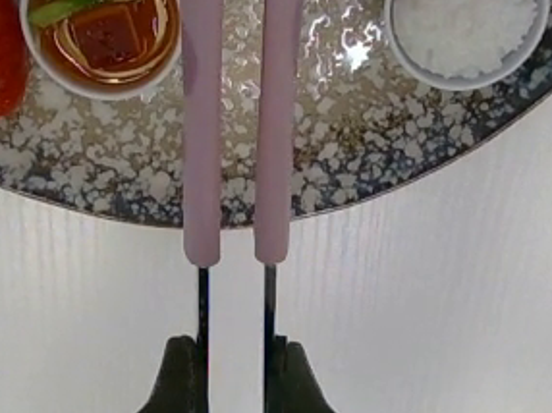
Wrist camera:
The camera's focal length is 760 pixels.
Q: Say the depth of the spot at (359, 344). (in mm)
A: 287
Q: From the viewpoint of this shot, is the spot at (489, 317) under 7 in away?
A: No
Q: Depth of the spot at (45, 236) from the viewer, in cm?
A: 25.7
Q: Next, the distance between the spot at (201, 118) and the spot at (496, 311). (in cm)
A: 19.5
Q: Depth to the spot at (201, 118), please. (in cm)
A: 12.3
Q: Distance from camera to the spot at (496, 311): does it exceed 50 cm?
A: No
